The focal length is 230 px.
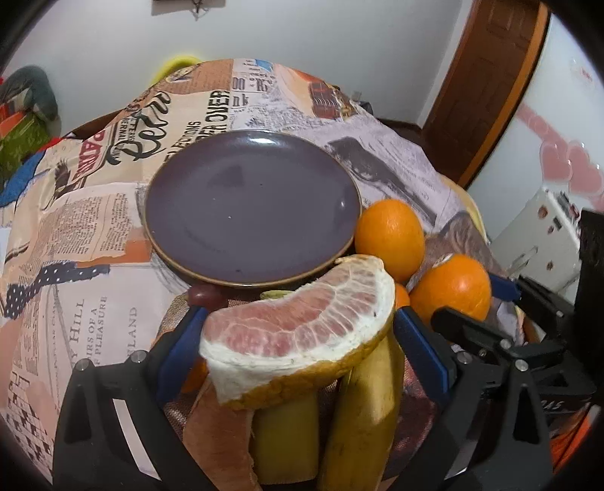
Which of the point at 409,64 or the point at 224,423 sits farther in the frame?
the point at 409,64

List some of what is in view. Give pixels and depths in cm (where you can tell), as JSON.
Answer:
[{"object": "small dark red fruit", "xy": [204, 295], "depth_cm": 13.2}, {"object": "pink pomelo wedge", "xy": [298, 332], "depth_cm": 9.1}, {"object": "bare purple plate", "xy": [248, 204], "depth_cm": 20.1}, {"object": "newspaper-print cloth", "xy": [94, 226]}]

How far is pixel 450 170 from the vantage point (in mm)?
1727

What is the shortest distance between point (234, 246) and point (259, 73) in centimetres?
51.6

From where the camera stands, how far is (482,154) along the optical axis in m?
0.916

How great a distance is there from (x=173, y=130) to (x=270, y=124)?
0.163 m

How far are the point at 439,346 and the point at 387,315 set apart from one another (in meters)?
0.035

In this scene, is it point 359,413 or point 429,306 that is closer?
point 359,413

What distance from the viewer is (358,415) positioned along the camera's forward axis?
0.087 meters

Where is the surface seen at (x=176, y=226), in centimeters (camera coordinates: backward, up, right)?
(-16.4, 1.3, -9.9)

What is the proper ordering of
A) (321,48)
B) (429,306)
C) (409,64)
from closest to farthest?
(429,306), (321,48), (409,64)

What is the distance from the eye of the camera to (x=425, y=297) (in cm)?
12.9

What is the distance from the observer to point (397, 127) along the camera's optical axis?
1926 mm

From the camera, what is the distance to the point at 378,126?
397 mm

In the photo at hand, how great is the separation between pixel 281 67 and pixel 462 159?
71.21 inches

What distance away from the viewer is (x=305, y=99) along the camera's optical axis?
1.408 ft

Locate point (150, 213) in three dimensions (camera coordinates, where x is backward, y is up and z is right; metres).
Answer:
(-0.157, 0.024, -0.123)

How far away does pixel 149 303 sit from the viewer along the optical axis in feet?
0.416
